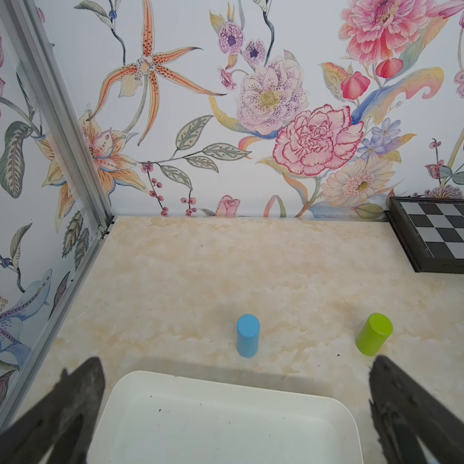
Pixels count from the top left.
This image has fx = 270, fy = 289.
If the gripper moves right in the camera's view, relative to the green cylinder at (377, 328) is it heading away from it or toward it?
Answer:
Toward it
After rotating the image 360 degrees, is the green cylinder at (377, 328) on the left or right of the small blue cylinder at (247, 323)?
Answer:
Right
